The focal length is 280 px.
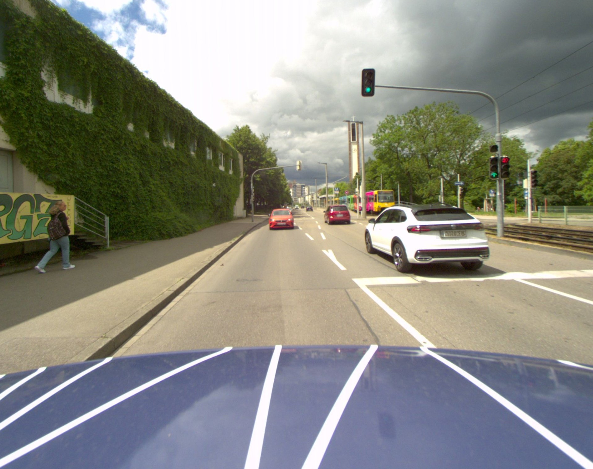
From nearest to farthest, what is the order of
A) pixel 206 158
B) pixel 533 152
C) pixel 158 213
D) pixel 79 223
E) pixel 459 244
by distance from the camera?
pixel 459 244 → pixel 79 223 → pixel 158 213 → pixel 206 158 → pixel 533 152

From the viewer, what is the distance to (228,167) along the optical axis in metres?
29.8

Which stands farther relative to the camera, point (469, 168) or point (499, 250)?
point (469, 168)

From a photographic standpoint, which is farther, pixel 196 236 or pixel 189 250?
pixel 196 236

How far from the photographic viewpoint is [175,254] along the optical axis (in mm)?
9800

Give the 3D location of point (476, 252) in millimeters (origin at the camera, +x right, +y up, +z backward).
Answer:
(3012, -271, -5054)

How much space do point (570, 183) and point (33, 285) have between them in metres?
94.2

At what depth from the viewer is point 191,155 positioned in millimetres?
18805

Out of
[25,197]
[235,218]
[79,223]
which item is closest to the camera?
[25,197]

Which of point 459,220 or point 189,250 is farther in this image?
point 189,250

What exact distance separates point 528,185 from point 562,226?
129 inches

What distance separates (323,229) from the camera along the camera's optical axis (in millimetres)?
19720

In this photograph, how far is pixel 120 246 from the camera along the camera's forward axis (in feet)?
35.9

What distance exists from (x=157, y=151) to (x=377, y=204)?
33.0 m

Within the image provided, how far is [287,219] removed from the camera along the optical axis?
20373mm

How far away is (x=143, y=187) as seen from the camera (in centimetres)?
1332

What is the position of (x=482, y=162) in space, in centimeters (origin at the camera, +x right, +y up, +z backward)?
(3060, 1210, -4802)

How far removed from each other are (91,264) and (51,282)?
1.86 meters

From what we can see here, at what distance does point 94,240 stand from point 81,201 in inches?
67.8

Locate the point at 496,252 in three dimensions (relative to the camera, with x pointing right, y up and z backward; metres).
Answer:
(3.28, -0.27, -4.96)

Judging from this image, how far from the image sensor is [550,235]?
46.3 ft

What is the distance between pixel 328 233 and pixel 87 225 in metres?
11.7

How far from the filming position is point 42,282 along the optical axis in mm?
6059
